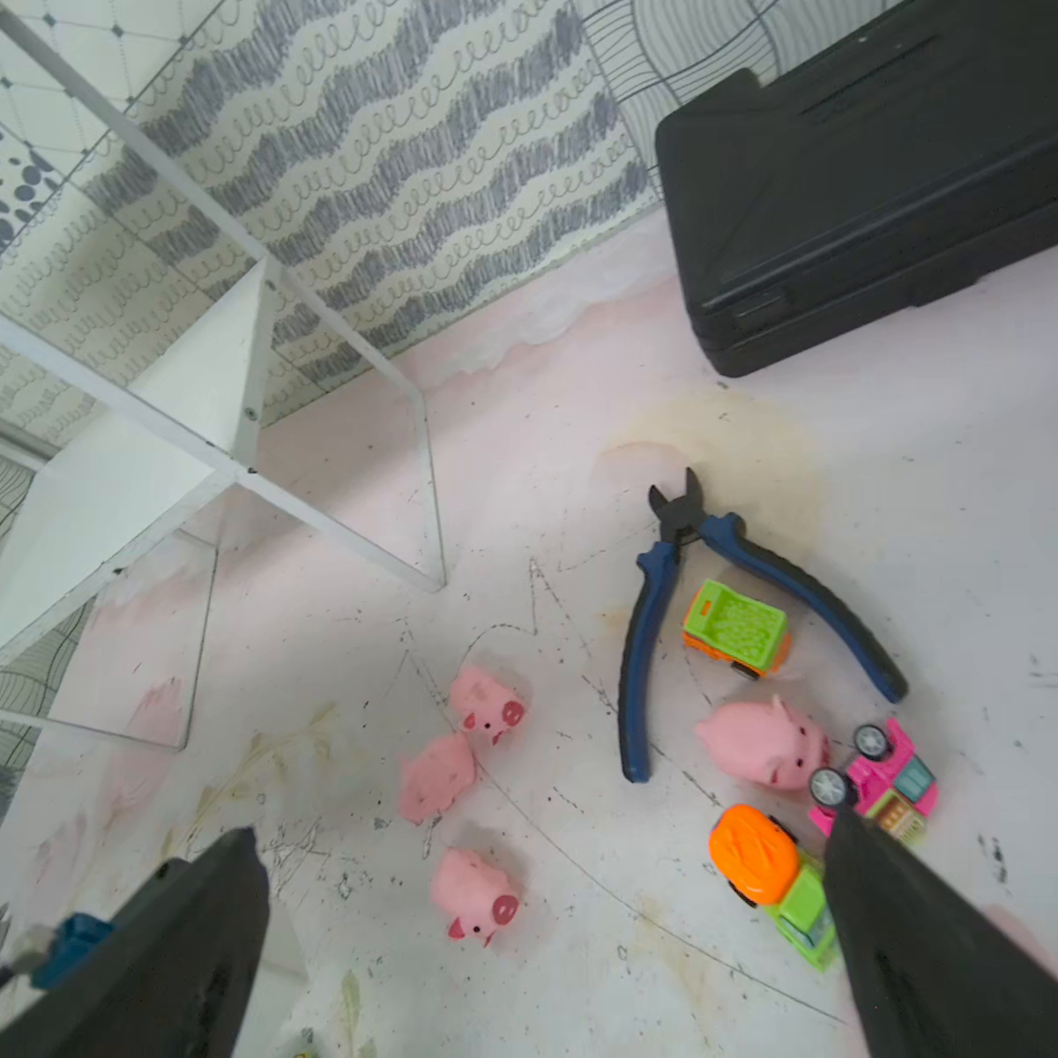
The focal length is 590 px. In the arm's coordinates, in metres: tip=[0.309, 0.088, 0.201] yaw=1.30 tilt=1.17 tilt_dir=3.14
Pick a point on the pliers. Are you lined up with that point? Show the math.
Pliers: at (687, 523)
Where the gripper would land if it went straight down: (786, 924)
Error right in the picture ≈ -0.014 m
Error up in the picture ≈ 0.165 m
Picture right, in the arm's axes = (cos(yaw), sin(yaw)) = (cos(1.30), sin(1.30)) = (0.267, 0.964)
Picture up, in the arm's axes = (-sin(yaw), cos(yaw)) = (-0.964, 0.267)
Move = error right * picture right + error up * picture up = -0.014 * (0.267, 0.964) + 0.165 * (-0.964, 0.267) = (-0.163, 0.031) m
Goal = tip + move = (0.309, 0.088) + (-0.163, 0.031) = (0.146, 0.119) m
Distance to move = sqrt((-0.163)^2 + 0.031^2) = 0.166 m
Lined up (within 0.02 m)? 0.166 >= 0.02, so no
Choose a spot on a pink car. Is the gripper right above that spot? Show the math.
Pink car: at (887, 777)
Where the gripper would land if it went straight down: (786, 924)
Error right in the picture ≈ 0.044 m
Error up in the picture ≈ 0.039 m
Picture right, in the arm's axes = (cos(yaw), sin(yaw)) = (cos(1.30), sin(1.30)) = (0.267, 0.964)
Picture up, in the arm's axes = (-sin(yaw), cos(yaw)) = (-0.964, 0.267)
Move = error right * picture right + error up * picture up = 0.044 * (0.267, 0.964) + 0.039 * (-0.964, 0.267) = (-0.026, 0.053) m
Goal = tip + move = (0.309, 0.088) + (-0.026, 0.053) = (0.283, 0.141) m
Distance to move = sqrt((-0.026)^2 + 0.053^2) = 0.059 m
Lined up (within 0.02 m)? 0.059 >= 0.02, so no
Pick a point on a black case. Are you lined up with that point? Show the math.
Black case: at (981, 126)
Where the gripper would land if it went straight down: (786, 924)
Error right in the picture ≈ 0.159 m
Error up in the picture ≈ 0.273 m
Picture right, in the arm's axes = (cos(yaw), sin(yaw)) = (cos(1.30), sin(1.30)) = (0.267, 0.964)
Picture up, in the arm's axes = (-sin(yaw), cos(yaw)) = (-0.964, 0.267)
Move = error right * picture right + error up * picture up = 0.159 * (0.267, 0.964) + 0.273 * (-0.964, 0.267) = (-0.221, 0.226) m
Goal = tip + move = (0.309, 0.088) + (-0.221, 0.226) = (0.088, 0.314) m
Distance to move = sqrt((-0.221)^2 + 0.226^2) = 0.316 m
Lined up (within 0.02 m)? 0.316 >= 0.02, so no
